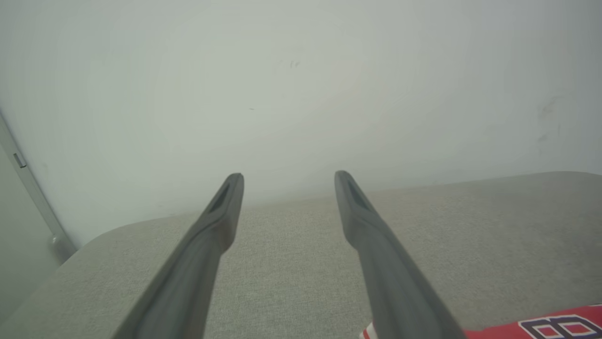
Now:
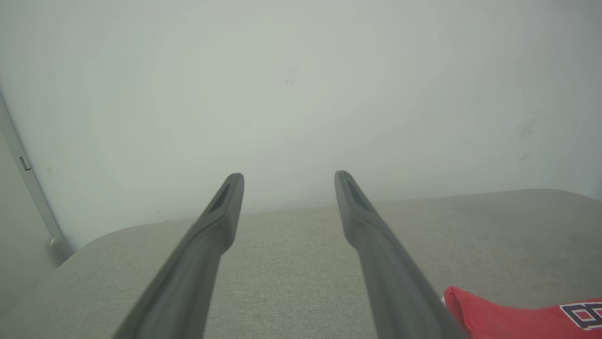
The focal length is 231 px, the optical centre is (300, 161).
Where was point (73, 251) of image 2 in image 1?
[76, 249]
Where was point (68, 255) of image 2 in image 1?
[70, 254]
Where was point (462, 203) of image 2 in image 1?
[483, 188]
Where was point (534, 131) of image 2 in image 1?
[553, 111]
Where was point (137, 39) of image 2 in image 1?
[128, 22]
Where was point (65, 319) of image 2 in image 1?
[64, 328]
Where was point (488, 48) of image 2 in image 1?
[507, 21]
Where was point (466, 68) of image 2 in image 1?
[484, 44]
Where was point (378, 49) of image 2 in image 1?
[390, 24]
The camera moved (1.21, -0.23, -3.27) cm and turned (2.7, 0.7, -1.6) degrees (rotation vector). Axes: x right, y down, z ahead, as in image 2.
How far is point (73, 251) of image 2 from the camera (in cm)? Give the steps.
Same point in image 1: (76, 249)
Lens distortion: too large to triangulate
Depth by eye ≈ 63.5 cm
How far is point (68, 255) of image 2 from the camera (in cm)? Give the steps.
Same point in image 1: (70, 254)
Lens distortion: too large to triangulate
Depth by eye ≈ 61.8 cm
